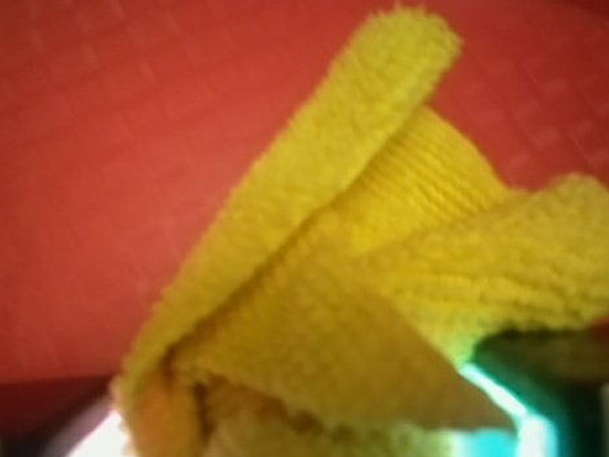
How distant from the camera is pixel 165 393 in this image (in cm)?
6.4

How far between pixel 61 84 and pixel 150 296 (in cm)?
4.4

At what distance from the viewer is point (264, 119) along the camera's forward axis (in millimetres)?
82

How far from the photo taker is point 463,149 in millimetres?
78

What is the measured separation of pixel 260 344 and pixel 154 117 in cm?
4.6

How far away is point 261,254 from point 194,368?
0.020 metres

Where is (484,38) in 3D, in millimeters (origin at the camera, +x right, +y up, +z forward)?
(37, 39, 90)

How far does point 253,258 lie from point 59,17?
63mm

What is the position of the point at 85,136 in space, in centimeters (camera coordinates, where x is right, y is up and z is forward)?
(-4.0, 1.7, 7.8)

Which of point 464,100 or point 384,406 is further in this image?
point 464,100

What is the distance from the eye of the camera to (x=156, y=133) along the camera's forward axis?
8.0cm

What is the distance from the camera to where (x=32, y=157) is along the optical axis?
0.252 ft

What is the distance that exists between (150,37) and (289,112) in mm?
31

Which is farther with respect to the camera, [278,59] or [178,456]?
[278,59]

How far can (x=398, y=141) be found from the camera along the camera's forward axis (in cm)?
7.7

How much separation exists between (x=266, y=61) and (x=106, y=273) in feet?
0.162

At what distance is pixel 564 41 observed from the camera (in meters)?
0.091

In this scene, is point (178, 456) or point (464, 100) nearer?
point (178, 456)

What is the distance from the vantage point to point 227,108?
0.268 feet

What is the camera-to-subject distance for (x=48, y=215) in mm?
75

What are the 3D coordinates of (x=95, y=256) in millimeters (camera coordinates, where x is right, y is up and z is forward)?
(-36, -5, 74)
